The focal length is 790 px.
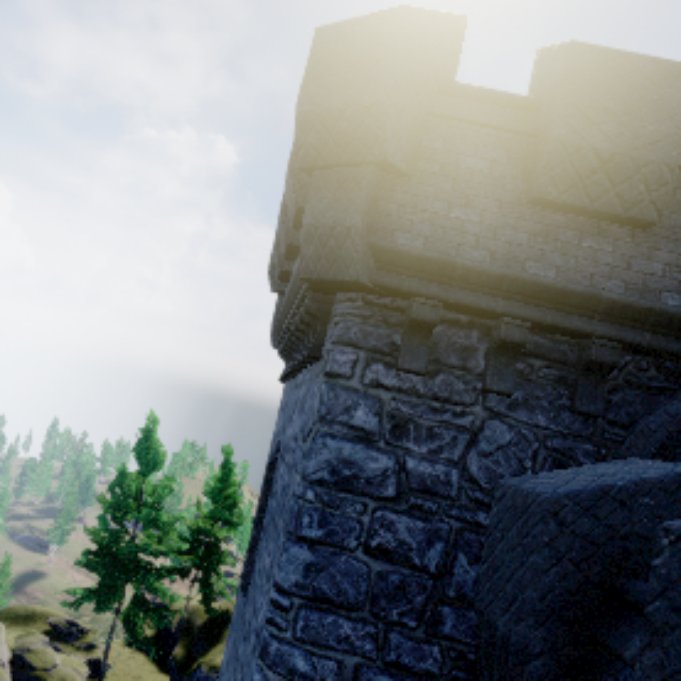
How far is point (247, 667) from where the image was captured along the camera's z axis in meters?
10.6

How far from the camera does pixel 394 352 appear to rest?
372 inches

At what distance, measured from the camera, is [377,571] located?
921 cm

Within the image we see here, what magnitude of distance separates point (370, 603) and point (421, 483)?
1.43m

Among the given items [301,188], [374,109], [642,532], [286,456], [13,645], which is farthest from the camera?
[13,645]

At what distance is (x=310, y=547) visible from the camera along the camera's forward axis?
30.1 feet

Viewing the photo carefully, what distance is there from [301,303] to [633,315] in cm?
421

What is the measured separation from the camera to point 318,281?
9359 millimetres

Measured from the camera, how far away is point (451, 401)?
948 cm

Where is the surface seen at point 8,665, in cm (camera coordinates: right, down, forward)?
(-1441, 1387, 3332)

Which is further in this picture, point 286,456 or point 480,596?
point 286,456

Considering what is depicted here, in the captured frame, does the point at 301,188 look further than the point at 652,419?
Yes

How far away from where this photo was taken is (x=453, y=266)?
9119 millimetres

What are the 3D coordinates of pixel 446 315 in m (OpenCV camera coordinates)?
(1.16, -0.33, 9.57)

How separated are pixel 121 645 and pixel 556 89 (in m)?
44.5

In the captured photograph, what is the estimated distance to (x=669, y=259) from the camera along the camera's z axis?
31.0 ft

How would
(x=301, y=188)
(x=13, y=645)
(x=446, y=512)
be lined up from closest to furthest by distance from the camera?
(x=446, y=512) → (x=301, y=188) → (x=13, y=645)

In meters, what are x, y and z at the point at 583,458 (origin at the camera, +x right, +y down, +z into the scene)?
(2.62, 1.26, 9.62)

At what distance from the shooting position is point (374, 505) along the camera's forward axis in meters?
9.27

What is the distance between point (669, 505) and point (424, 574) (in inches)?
124

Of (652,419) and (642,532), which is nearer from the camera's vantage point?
(642,532)

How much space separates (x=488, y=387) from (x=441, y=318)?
3.05 ft

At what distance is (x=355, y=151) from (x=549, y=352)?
10.6ft
